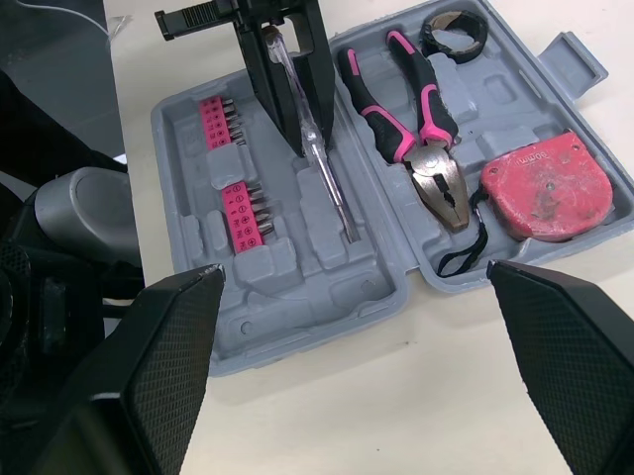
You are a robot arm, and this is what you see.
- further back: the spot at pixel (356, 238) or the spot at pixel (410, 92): spot at pixel (410, 92)
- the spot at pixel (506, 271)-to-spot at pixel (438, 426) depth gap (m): 0.092
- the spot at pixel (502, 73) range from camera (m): 0.251
